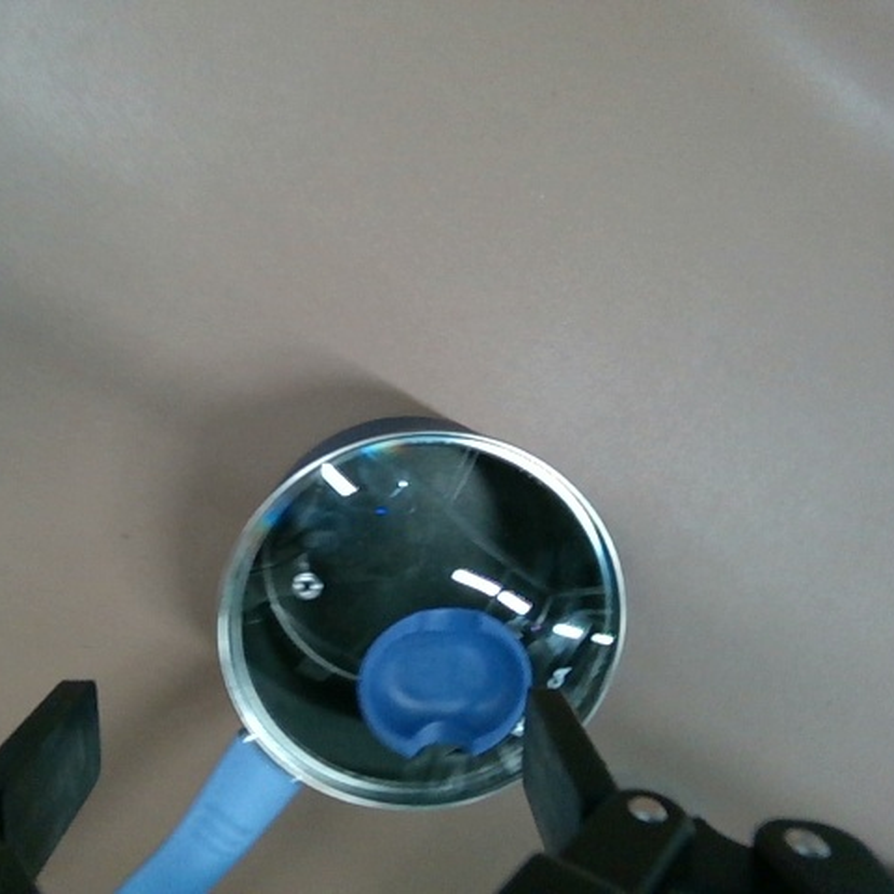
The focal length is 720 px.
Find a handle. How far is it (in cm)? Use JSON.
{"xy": [203, 848], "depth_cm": 31.3}
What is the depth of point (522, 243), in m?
0.36
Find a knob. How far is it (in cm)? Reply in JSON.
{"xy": [442, 684], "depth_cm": 25.9}
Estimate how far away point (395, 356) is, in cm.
36.5
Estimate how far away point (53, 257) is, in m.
0.35
